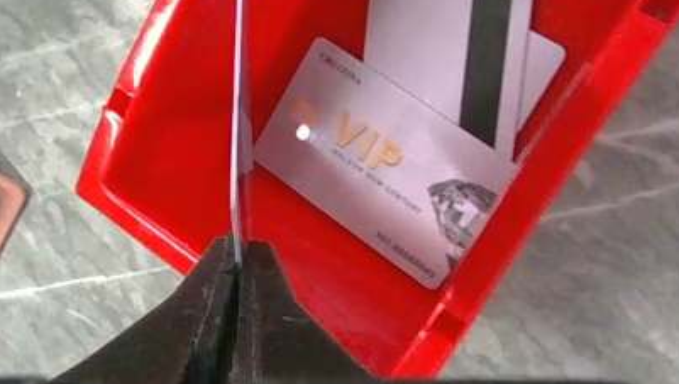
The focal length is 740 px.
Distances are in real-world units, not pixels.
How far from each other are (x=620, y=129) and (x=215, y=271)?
167mm

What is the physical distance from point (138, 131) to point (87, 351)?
153mm

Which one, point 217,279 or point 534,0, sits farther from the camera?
point 534,0

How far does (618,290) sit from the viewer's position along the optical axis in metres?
0.250

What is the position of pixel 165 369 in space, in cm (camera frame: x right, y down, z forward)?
(-1.9, 1.9, 8.0)

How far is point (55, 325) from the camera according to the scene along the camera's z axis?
332 mm

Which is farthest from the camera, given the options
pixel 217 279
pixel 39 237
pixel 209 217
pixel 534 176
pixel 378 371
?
pixel 39 237

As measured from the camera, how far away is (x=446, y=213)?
10.15 inches

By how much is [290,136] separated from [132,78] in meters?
0.079

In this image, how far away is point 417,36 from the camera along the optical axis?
252mm

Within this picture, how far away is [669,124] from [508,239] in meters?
0.091

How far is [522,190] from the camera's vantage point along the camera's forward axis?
7.00 inches

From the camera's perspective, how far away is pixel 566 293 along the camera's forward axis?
0.255m

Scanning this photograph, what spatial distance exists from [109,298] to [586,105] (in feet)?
0.743

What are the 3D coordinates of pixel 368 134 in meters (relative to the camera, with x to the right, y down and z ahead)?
(0.010, -0.021, 0.263)

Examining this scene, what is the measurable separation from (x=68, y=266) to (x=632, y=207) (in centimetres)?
23.2

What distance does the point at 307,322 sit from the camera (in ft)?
0.322

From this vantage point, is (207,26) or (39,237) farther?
(39,237)

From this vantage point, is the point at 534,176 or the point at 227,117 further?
the point at 227,117

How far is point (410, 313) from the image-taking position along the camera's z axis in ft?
0.794

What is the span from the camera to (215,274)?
117mm

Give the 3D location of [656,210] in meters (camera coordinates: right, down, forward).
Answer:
(0.099, 0.006, 0.242)

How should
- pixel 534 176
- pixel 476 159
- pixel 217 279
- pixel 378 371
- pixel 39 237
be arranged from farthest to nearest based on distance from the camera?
1. pixel 39 237
2. pixel 476 159
3. pixel 378 371
4. pixel 534 176
5. pixel 217 279
